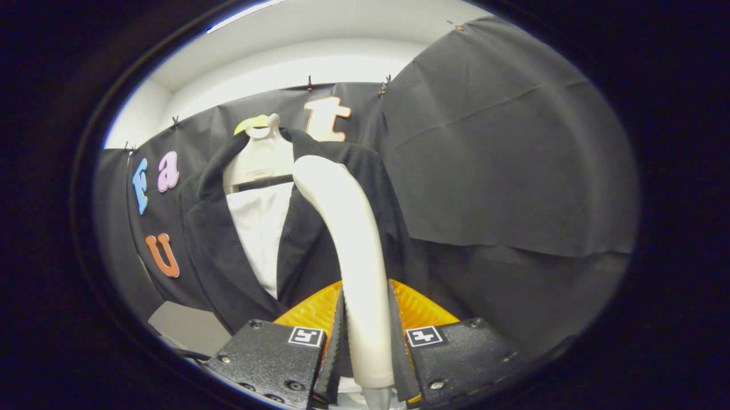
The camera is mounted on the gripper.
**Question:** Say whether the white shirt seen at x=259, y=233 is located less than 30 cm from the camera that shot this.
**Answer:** Yes

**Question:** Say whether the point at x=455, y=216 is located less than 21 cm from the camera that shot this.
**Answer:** No

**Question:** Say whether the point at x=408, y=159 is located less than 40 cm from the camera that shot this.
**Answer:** No

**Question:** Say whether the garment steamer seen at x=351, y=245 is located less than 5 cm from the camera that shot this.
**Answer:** No

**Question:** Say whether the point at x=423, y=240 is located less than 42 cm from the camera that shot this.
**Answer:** No

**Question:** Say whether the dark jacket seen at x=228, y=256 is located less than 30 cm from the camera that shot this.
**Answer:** Yes

